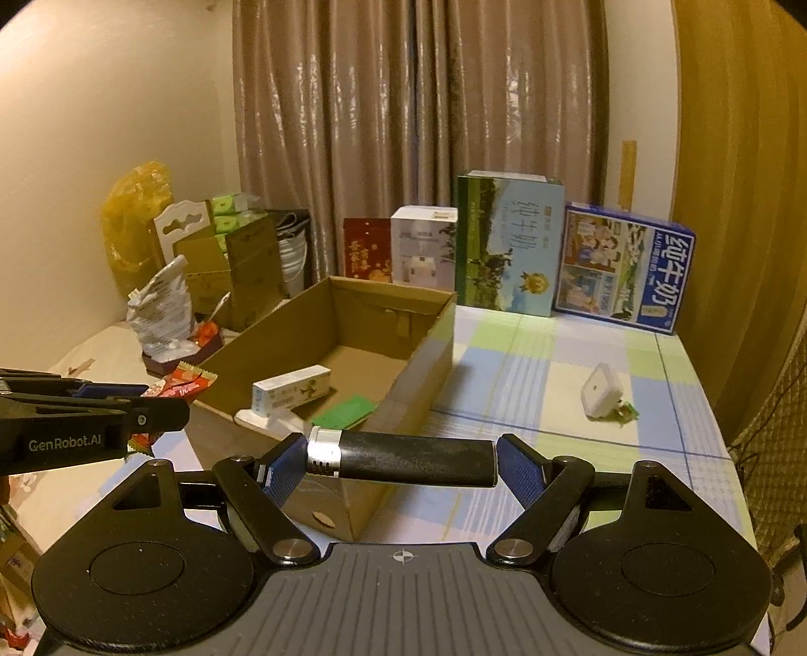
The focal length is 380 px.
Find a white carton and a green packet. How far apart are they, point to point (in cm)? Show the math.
White carton: at (424, 231), depth ≈ 73.3 cm
Green packet: at (351, 411), depth ≈ 33.5 cm
Offset across the image ≈ 30.5 cm
Depth offset = 73.3 − 33.5 = 39.8 cm
Straight-line distance = √(offset across the image² + depth offset²) = √(30.5² + 39.8²) = 50.1 cm
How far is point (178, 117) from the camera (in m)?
1.420
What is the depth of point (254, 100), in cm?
162.4
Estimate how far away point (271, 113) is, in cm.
162.9
